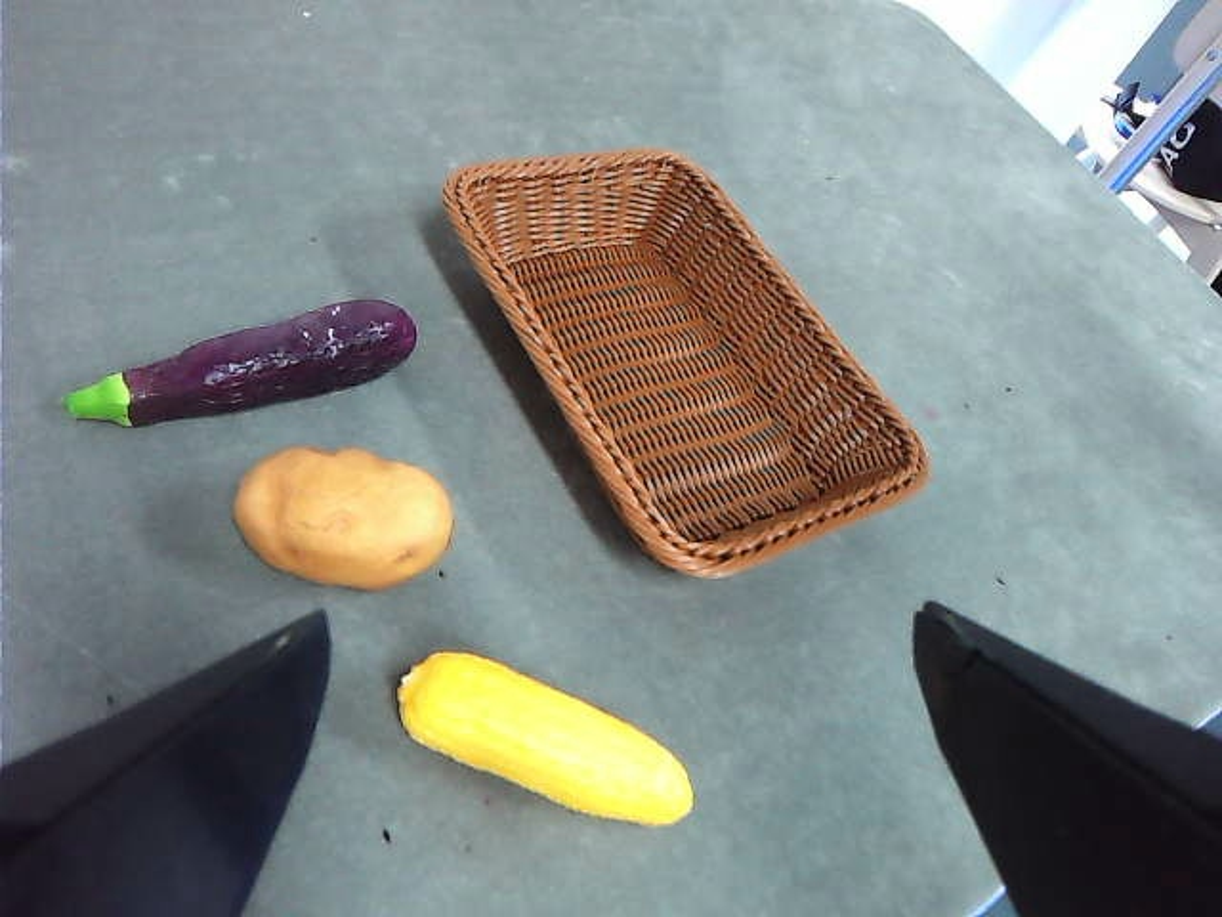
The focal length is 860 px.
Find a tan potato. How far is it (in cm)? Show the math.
Position in the image: (346, 518)
Edge pixels: (237, 490), (450, 543)
Apparent size = √((450 − 237)² + (543 − 490)²) = 219 px
True size ≈ 9.4 cm
Distance = focal length × true size / apparent size = 860 × 9.4 / 219 = 36.9 cm
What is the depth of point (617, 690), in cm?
42.8
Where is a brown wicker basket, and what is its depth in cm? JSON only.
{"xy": [673, 348], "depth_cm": 57.2}
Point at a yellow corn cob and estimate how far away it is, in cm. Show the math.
Position in the image: (545, 734)
Edge pixels: (402, 678), (692, 805)
Apparent size = √((692 − 402)² + (805 − 678)²) = 317 px
True size ≈ 13.8 cm
Distance = focal length × true size / apparent size = 860 × 13.8 / 317 = 37.4 cm
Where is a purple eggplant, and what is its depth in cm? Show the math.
Position in the image: (254, 362)
Edge pixels: (232, 333), (252, 407)
Apparent size = √((252 − 232)² + (407 − 333)²) = 77 px
True size ≈ 3.8 cm
Distance = focal length × true size / apparent size = 860 × 3.8 / 77 = 42.4 cm
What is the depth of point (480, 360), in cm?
52.7
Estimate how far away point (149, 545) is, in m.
0.398
